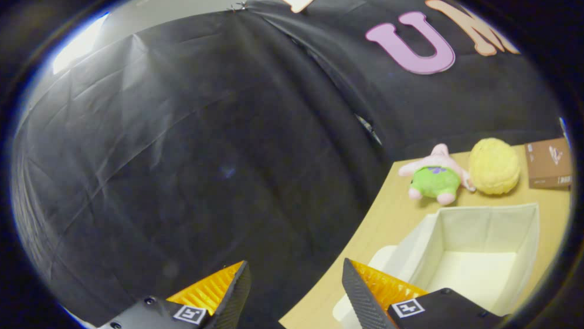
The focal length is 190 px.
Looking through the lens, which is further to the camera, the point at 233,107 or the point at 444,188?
the point at 233,107

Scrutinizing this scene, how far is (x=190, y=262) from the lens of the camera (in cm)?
41.0

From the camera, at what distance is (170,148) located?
1.519 feet

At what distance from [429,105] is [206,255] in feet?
3.338

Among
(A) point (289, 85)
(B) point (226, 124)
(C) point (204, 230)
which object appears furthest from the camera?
(A) point (289, 85)

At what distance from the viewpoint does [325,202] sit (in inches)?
25.55

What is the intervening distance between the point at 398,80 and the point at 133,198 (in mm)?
1052

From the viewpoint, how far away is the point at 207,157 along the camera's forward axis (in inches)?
19.95

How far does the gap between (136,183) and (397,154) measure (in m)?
1.086

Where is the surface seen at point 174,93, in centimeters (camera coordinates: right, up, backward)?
(-37.1, 27.5, -49.3)

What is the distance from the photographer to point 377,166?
0.837 m

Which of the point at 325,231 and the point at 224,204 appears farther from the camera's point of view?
the point at 325,231

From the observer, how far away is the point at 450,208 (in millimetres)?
220

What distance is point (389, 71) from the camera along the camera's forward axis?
0.656 metres

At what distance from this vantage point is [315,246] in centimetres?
59.6

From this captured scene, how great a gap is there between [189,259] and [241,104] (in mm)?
558

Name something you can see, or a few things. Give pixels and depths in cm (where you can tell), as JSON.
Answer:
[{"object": "brown cardboard box", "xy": [548, 162]}, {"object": "wooden table", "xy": [380, 228], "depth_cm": 49.7}, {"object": "white fabric storage box", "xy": [526, 240]}, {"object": "yellow fuzzy ball", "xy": [494, 166]}]

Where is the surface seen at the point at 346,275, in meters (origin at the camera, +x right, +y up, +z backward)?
(0.041, -0.093, -0.116)
